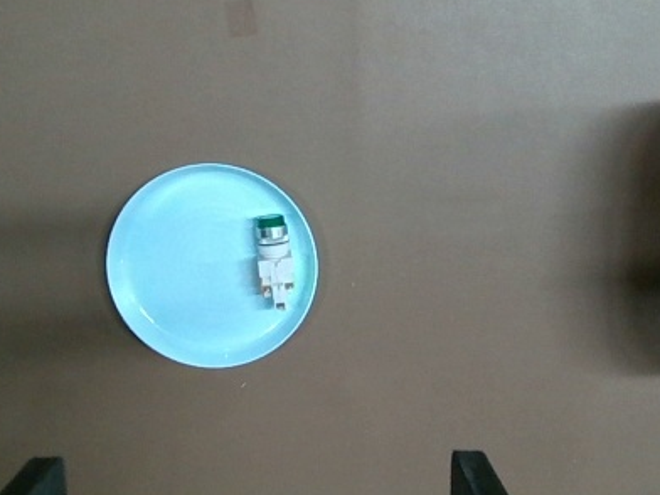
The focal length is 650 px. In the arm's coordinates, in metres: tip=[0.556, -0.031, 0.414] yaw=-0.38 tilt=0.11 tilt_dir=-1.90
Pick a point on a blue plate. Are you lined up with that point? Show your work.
Blue plate: at (184, 287)
Where the gripper would land: (288, 203)
Offset right in the picture ≈ -0.095 m
Offset up in the picture ≈ -0.076 m
Picture right, in the arm's axes = (cos(yaw), sin(yaw)) = (cos(-0.38), sin(-0.38)) = (0.929, -0.371)
Picture up, in the arm's axes = (-sin(yaw), cos(yaw)) = (0.371, 0.929)
Move = offset right * picture right + offset up * picture up = -0.095 * (0.929, -0.371) + (-0.076) * (0.371, 0.929) = (-0.116, -0.035) m
Goal = tip + move = (0.556, -0.031) + (-0.116, -0.035) = (0.440, -0.066) m
Distance to move = sqrt((-0.116)^2 + (-0.035)^2) = 0.121 m
Lined up (within 0.02 m)? 0.121 >= 0.02, so no
